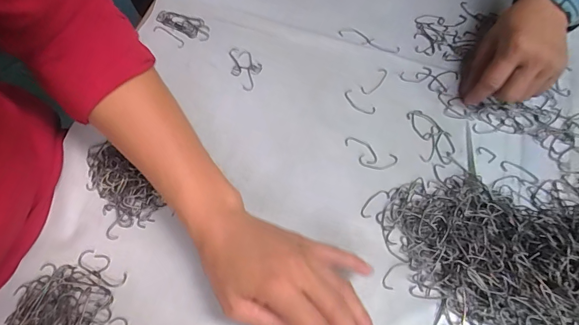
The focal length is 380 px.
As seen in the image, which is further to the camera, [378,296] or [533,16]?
[533,16]

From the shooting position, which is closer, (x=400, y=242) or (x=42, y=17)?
(x=42, y=17)

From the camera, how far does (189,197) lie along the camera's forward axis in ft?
0.932

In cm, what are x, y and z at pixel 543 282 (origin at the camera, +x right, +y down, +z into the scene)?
(21.4, 10.1, 32.2)

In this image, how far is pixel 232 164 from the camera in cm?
37.5

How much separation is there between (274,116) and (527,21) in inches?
10.40

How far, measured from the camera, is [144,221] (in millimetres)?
349

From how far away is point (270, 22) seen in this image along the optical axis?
0.469 metres

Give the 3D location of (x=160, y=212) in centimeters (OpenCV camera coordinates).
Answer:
(-11.9, 4.6, 35.3)

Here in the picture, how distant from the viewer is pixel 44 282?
1.056ft

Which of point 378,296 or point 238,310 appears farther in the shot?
point 378,296

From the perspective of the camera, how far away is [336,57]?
1.481 feet

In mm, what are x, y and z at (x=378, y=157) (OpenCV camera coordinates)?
(91, -5, 391)

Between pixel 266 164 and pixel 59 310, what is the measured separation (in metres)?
0.214

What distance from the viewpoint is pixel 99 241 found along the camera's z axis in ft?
1.116

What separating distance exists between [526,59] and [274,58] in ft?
0.852

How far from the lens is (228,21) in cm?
46.6

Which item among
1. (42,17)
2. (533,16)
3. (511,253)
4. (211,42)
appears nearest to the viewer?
(42,17)

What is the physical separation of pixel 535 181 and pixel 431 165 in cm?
10.5

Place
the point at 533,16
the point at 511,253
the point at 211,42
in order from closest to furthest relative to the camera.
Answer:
the point at 511,253
the point at 533,16
the point at 211,42

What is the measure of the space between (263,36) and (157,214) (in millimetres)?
247

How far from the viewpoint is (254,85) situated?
0.429 m

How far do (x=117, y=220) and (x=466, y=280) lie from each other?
1.028 feet
